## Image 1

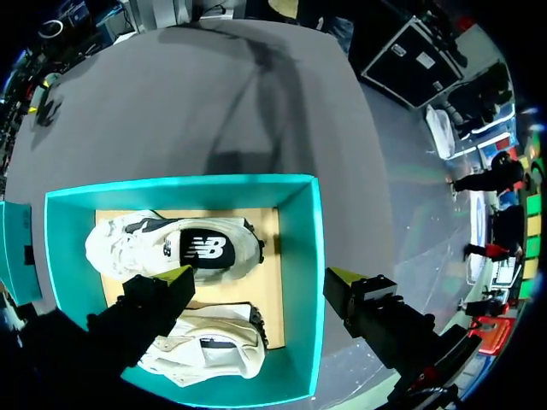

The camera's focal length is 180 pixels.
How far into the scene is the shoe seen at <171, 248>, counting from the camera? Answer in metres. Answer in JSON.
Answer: {"answer_m": 0.173}
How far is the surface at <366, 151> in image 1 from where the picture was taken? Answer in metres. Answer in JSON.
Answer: {"answer_m": 0.362}
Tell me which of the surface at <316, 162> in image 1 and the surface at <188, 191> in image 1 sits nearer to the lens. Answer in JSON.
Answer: {"answer": "surface at <188, 191> in image 1"}
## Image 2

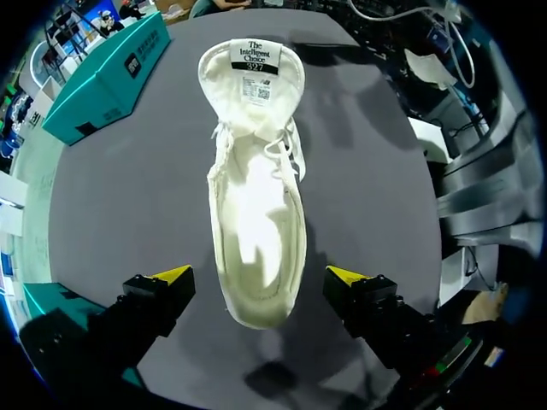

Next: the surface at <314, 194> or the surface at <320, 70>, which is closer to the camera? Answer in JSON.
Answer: {"answer": "surface at <314, 194>"}
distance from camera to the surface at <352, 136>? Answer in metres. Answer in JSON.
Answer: {"answer_m": 0.261}
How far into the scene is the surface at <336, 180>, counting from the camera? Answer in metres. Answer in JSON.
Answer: {"answer_m": 0.244}
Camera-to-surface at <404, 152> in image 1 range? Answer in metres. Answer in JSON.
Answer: {"answer_m": 1.433}
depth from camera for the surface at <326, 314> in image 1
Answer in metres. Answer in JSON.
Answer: {"answer_m": 0.299}
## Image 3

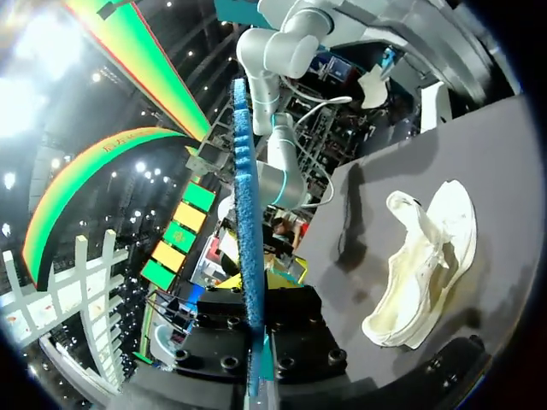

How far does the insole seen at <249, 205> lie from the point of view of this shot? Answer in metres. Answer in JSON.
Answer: {"answer_m": 0.058}
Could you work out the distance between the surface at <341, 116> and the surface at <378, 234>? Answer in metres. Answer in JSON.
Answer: {"answer_m": 2.717}
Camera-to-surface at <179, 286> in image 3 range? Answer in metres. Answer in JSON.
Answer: {"answer_m": 6.262}
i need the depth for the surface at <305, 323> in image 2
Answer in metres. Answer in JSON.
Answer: {"answer_m": 0.202}
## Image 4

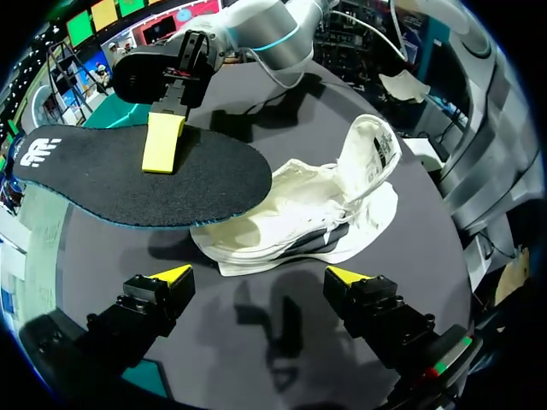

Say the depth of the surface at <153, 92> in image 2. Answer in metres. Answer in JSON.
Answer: {"answer_m": 0.284}
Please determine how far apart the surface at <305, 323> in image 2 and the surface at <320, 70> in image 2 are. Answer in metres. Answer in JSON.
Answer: {"answer_m": 0.464}
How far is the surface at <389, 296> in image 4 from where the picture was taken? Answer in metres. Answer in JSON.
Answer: {"answer_m": 0.062}
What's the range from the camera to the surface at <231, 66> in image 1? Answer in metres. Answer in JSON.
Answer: {"answer_m": 0.324}
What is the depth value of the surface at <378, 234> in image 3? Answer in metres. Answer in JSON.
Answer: {"answer_m": 0.411}
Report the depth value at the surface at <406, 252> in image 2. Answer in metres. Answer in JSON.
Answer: {"answer_m": 0.221}
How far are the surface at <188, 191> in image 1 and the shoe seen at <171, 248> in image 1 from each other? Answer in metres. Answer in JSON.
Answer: {"answer_m": 0.065}
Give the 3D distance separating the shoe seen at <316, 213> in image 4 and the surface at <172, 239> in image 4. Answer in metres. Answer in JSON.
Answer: {"answer_m": 0.228}
